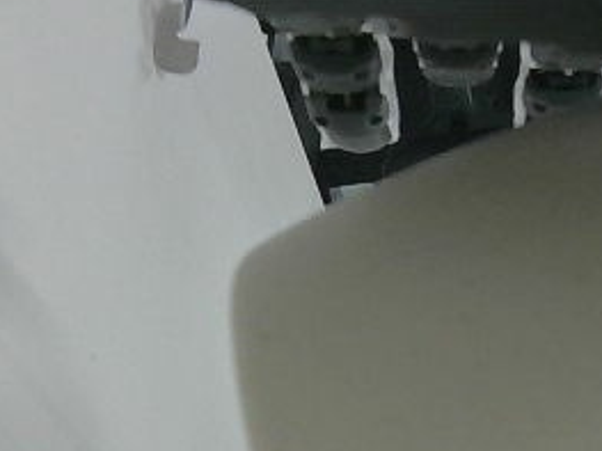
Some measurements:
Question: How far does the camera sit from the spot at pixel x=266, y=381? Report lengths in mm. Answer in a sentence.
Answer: The spot at pixel x=266, y=381 sits 125mm from the camera.

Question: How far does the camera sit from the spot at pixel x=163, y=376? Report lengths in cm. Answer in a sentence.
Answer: The z-distance from the camera to the spot at pixel x=163, y=376 is 49.8cm.

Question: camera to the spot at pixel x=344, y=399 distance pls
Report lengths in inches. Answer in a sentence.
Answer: The spot at pixel x=344, y=399 lies at roughly 4.7in from the camera.

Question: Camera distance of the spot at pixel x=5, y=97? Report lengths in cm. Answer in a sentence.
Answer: The z-distance from the camera to the spot at pixel x=5, y=97 is 39.1cm.

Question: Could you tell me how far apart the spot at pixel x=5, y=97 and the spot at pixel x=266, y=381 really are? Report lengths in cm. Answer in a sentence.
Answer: The spot at pixel x=266, y=381 lies at a distance from the spot at pixel x=5, y=97 of about 29.0cm.

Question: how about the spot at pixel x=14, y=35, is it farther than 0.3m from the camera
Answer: Yes.

